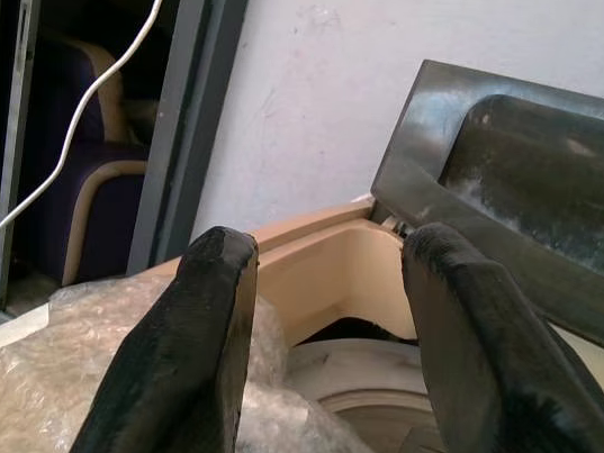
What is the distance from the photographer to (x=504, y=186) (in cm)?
38.3

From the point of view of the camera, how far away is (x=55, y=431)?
135 mm

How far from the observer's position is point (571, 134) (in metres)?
0.361

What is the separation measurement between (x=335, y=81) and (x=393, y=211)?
1.001 ft

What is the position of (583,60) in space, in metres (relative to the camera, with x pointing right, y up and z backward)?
(0.309, 0.183, -0.500)

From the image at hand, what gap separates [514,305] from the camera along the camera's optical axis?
6.7cm

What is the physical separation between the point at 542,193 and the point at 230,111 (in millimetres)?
526

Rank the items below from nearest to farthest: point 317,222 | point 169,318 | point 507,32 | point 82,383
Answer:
point 169,318
point 82,383
point 317,222
point 507,32

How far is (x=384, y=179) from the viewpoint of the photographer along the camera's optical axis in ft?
1.410

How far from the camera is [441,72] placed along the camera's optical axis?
1.375 ft

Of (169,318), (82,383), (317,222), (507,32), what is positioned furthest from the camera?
(507,32)

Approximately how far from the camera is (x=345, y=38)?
0.644m

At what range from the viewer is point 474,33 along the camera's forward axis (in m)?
0.556

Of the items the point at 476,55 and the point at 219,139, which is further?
the point at 219,139

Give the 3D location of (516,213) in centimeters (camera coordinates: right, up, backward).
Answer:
(17.7, 1.1, -37.7)

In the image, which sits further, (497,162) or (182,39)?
(182,39)

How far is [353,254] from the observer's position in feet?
1.319

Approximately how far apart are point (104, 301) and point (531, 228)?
12.77 inches

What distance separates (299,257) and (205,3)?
0.542 meters

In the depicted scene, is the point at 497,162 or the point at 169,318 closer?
the point at 169,318

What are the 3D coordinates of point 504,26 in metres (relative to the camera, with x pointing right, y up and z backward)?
(0.240, 0.238, -0.538)

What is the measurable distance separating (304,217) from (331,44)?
38.2 cm

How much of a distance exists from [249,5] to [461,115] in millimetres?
463
